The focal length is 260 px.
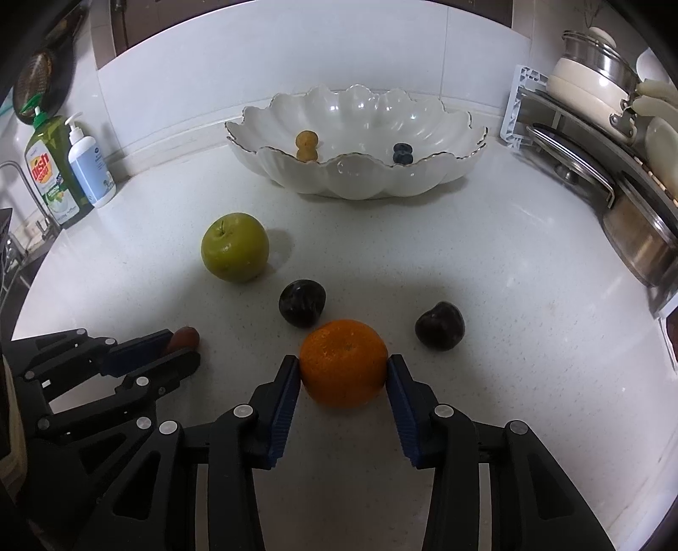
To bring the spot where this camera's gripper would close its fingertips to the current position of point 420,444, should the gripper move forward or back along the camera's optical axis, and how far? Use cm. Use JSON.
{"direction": "back", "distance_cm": 6.4}

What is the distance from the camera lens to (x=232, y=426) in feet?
0.218

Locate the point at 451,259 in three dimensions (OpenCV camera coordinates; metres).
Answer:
(0.085, -0.025, 0.192)

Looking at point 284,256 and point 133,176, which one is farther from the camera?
point 133,176

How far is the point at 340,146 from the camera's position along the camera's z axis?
302 millimetres

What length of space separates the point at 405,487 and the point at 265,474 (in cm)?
7.4

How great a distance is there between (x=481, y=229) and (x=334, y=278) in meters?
0.146

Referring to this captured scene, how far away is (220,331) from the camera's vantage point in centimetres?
15.9

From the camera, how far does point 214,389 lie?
13.6cm

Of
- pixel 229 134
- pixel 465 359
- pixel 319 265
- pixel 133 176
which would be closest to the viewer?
pixel 465 359

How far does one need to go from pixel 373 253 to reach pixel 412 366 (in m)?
0.091

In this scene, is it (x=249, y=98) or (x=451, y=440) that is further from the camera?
(x=249, y=98)

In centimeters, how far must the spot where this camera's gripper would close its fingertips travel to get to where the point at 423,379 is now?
4.8

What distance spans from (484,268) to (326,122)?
0.983ft

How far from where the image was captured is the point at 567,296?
0.169 meters

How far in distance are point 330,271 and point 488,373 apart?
0.128 metres

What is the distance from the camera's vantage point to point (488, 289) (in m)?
0.175

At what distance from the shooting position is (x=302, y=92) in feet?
1.053

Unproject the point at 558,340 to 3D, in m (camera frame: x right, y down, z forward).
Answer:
(0.164, 0.038, 0.146)

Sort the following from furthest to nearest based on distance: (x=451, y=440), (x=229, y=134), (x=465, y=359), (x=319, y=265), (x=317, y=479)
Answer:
(x=229, y=134), (x=319, y=265), (x=465, y=359), (x=317, y=479), (x=451, y=440)

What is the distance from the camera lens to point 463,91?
328 mm

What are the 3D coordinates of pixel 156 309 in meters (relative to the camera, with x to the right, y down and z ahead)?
(-0.149, 0.015, 0.169)

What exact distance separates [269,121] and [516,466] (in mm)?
391

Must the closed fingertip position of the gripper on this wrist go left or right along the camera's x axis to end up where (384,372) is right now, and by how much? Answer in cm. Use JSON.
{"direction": "right", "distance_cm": 1.8}

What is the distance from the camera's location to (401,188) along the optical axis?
19.4cm

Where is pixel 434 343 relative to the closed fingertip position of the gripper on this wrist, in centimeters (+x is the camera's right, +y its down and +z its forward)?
(5.1, -0.7, 1.1)

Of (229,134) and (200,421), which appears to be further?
(229,134)
